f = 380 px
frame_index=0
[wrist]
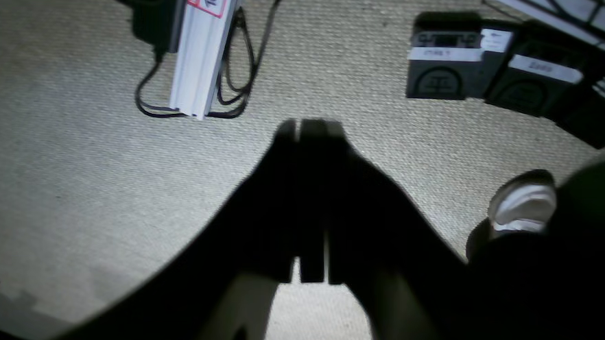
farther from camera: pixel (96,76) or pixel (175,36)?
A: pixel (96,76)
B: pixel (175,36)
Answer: A
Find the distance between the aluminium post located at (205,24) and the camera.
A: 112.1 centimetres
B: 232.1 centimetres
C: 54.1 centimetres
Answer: C
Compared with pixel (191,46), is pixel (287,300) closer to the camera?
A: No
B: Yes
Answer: A
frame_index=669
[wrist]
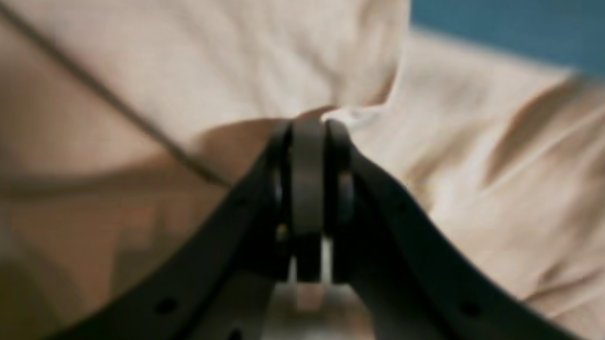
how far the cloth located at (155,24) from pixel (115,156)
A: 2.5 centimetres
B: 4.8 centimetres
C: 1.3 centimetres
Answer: B
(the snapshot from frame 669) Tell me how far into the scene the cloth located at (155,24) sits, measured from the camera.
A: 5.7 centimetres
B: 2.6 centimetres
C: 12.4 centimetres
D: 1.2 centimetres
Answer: C
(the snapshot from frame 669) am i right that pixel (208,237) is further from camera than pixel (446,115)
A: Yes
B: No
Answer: B
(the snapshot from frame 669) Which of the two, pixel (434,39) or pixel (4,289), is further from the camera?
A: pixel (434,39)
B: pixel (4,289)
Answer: B
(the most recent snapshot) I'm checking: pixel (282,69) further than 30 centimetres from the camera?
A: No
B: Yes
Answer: A
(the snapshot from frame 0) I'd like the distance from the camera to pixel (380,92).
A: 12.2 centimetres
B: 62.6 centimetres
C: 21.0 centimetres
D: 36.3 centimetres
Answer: B
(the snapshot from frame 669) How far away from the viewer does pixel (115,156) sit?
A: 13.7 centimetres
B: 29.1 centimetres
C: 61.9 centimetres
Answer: A
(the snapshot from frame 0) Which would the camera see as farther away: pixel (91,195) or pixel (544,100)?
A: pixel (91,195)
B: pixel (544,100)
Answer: A
